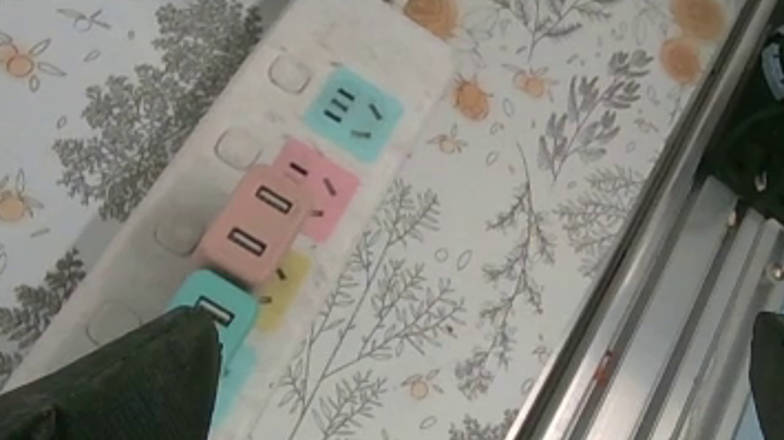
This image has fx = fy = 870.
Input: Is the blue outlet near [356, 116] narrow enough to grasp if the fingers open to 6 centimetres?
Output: Yes.
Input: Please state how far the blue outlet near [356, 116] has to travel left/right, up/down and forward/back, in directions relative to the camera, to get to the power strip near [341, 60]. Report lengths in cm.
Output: 0.7 centimetres left / 2.5 centimetres up / 0.6 centimetres forward.
